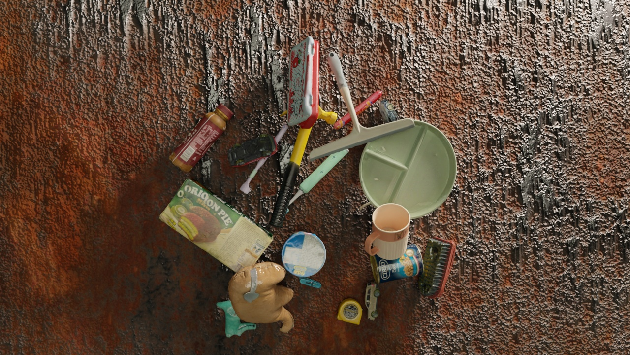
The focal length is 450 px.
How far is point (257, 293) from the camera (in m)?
0.986
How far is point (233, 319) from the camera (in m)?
1.055
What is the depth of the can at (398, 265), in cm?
106.6
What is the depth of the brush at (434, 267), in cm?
108.3
